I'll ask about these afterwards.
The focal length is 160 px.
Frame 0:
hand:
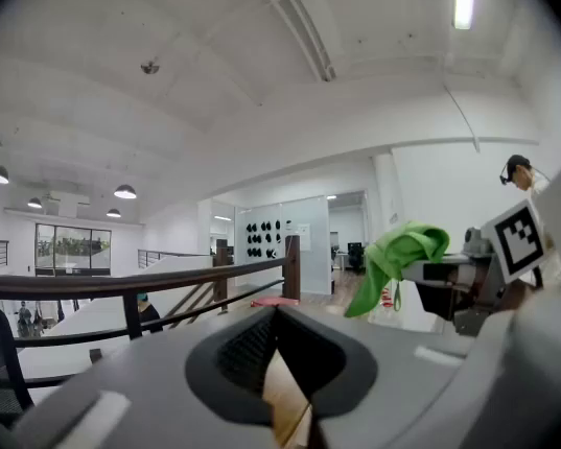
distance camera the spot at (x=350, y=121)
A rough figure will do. 1.6 m
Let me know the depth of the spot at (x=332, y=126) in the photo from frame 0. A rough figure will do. 1.7 m
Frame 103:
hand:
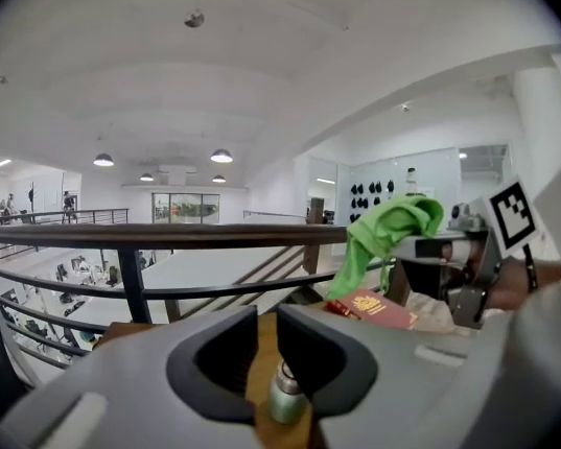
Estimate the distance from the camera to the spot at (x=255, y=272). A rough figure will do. 2.0 m
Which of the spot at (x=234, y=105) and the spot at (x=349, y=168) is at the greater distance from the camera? The spot at (x=349, y=168)
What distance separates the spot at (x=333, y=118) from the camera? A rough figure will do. 1.7 m
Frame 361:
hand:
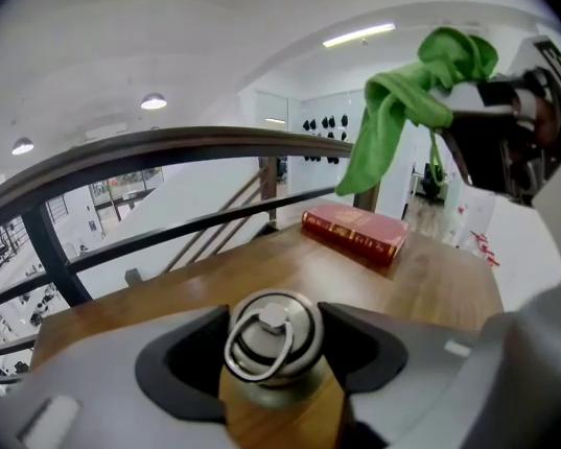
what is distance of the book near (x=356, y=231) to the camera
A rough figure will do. 0.4 m
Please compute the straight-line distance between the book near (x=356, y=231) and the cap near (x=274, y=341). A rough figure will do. 0.3 m
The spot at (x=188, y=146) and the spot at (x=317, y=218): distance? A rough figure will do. 0.4 m
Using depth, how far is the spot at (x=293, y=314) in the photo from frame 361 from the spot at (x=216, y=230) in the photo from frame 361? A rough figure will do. 1.9 m
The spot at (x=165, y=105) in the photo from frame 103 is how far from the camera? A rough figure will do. 2.4 m
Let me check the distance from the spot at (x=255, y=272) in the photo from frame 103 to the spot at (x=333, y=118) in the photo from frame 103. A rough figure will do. 2.2 m
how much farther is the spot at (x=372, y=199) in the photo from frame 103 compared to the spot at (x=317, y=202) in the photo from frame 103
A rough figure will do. 1.1 m
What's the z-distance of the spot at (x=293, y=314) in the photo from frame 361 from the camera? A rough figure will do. 0.1 m
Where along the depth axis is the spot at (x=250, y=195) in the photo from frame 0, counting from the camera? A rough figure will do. 4.6 m
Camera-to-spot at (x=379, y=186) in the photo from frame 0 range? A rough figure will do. 2.9 m
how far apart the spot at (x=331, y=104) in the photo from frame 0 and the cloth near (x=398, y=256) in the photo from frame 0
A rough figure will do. 2.3 m
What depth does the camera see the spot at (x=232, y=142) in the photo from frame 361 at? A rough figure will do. 0.3 m
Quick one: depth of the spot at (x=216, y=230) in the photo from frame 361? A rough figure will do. 1.9 m
